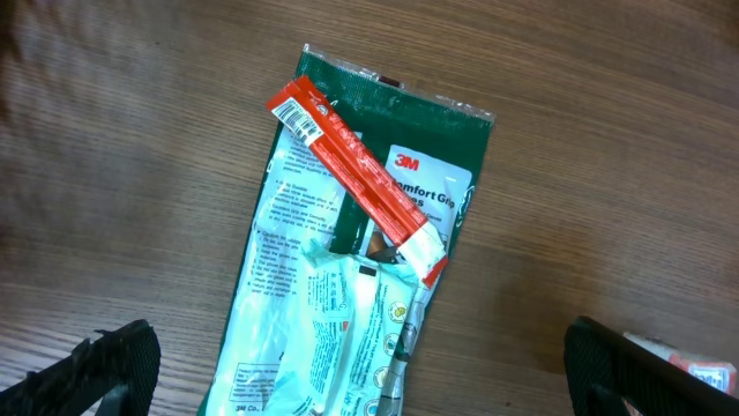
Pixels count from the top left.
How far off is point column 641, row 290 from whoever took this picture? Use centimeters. Approximately 28.1 cm.
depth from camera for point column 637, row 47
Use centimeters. Approximately 28.5 cm.
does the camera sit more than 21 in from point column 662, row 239 No.
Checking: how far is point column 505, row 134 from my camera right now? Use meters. Approximately 0.270 m.
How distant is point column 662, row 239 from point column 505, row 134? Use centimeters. Approximately 14.9 cm.
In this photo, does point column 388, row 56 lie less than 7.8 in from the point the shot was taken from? No.
